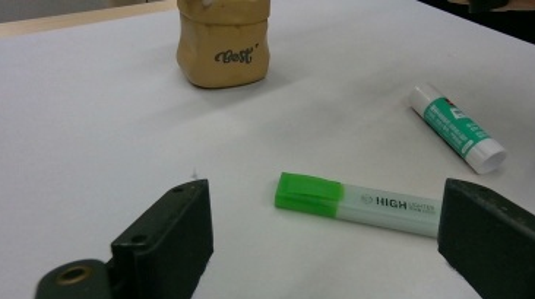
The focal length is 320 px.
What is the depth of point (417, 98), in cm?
28.5
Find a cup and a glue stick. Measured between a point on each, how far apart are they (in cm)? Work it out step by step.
Cup: at (224, 41), depth ≈ 25.7 cm
Glue stick: at (458, 127), depth ≈ 25.0 cm
Difference in the image plane ≈ 20.0 cm
Depth difference = 25.7 − 25.0 = 0.7 cm
Distance = √(difference in the image plane² + depth difference²) = √(20.0² + 0.7²) = 20.0 cm
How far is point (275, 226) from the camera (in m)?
0.191
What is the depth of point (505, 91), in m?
0.351
